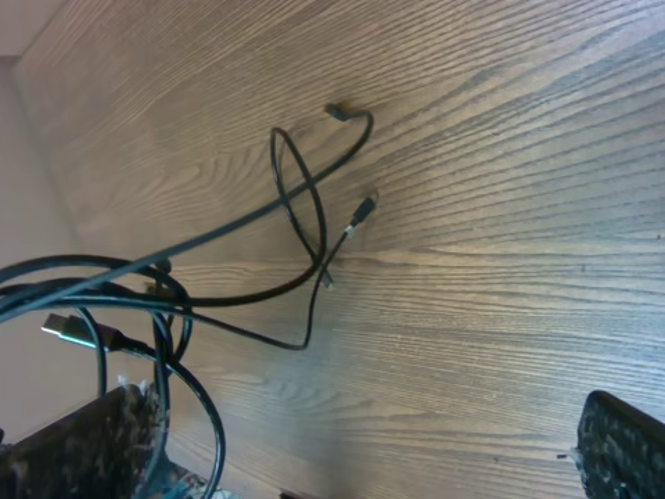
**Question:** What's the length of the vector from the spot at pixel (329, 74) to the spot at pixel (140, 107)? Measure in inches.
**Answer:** It comes to 12.6 in.

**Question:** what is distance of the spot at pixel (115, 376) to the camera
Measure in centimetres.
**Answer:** I'd say 93.9 cm.

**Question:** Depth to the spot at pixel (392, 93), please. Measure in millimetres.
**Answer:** Approximately 338 mm.

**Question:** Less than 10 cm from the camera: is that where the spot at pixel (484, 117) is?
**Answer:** No.

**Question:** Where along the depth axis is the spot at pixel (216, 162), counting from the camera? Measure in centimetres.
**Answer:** Around 51.7 cm.

